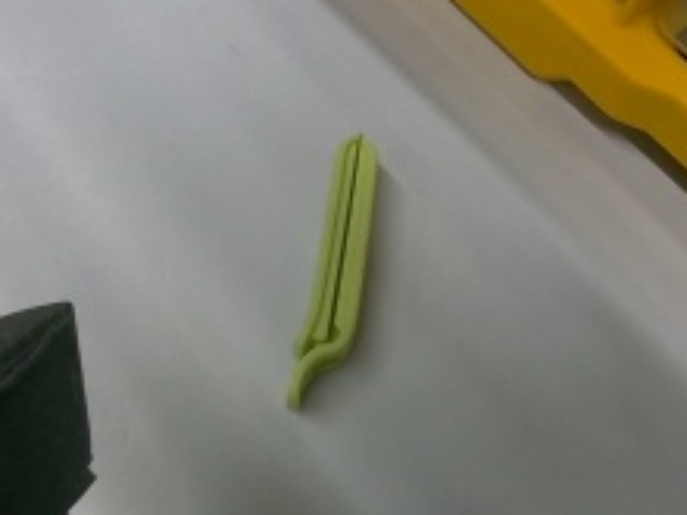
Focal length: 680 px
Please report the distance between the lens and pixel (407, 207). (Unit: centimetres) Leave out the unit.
17.1

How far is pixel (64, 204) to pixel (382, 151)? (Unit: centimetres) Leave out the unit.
8.1

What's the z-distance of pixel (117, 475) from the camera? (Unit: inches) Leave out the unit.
5.5

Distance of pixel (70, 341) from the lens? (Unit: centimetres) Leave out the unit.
8.3

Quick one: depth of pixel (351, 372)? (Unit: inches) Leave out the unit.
6.0

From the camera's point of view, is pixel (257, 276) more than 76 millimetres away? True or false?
true

